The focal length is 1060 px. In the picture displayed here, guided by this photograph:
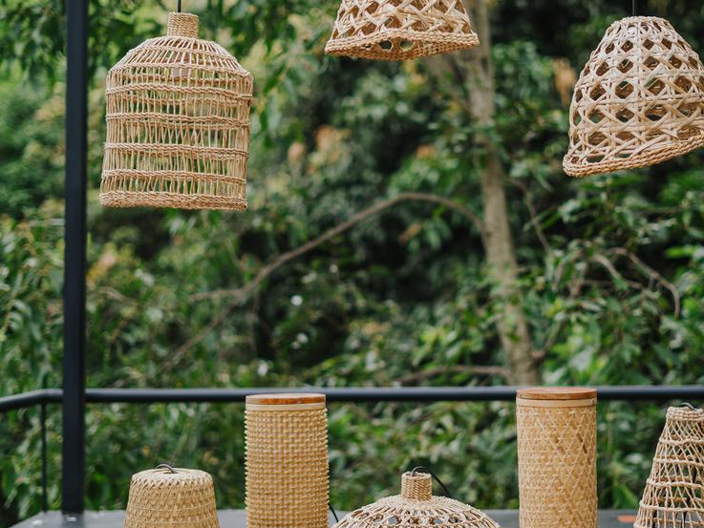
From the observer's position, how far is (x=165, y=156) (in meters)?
2.59

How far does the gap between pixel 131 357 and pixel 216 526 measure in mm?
3438

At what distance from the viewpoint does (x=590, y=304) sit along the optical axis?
4520mm

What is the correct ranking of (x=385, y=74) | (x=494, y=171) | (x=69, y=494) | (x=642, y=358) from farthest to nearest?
(x=385, y=74) → (x=494, y=171) → (x=642, y=358) → (x=69, y=494)

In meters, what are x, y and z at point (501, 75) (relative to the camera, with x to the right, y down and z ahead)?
(0.90, -1.13, 6.35)

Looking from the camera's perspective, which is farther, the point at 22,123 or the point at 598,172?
the point at 22,123

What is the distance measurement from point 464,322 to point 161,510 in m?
3.08

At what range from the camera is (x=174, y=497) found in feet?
7.56

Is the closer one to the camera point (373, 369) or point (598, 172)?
point (598, 172)

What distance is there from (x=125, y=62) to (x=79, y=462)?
1.61 m

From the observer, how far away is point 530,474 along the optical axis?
2.44 meters

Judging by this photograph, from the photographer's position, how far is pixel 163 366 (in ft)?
18.3

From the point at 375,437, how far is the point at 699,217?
2.15 m

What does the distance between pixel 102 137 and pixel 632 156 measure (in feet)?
15.4

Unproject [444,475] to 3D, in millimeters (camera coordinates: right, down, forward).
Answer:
(459, 1051, 5236)

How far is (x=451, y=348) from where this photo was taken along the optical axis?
5039 mm

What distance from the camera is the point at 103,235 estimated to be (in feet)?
28.9

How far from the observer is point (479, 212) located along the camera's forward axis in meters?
6.30

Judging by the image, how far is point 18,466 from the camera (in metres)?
4.96

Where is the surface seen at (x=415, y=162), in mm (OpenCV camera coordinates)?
(351, -563, 5898)

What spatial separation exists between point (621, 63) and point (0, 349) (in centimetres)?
350

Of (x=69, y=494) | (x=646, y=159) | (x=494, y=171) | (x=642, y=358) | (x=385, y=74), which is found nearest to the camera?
(x=646, y=159)

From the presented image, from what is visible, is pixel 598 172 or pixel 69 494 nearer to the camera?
pixel 598 172
